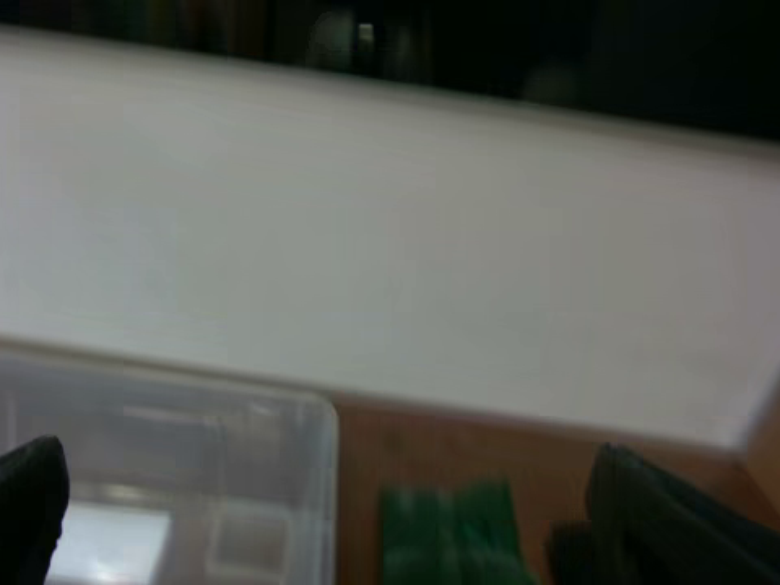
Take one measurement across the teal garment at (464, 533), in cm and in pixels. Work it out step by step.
Actual span ≈ 12.2 cm
Edge pixels: (383, 536), (517, 532)
Apparent span = √((517 − 383)² + (536 − 532)²) = 134 px
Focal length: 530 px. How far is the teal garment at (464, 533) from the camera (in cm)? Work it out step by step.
Depth = focal length × actual span / apparent span = 530 × 12.2 / 134 = 48.3 cm
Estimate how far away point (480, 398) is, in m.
0.699
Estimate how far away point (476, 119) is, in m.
0.562
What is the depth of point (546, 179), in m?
0.582
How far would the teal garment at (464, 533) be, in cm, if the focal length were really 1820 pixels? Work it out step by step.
Depth = focal length × actual span / apparent span = 1820 × 12.2 / 134 = 165.7 cm
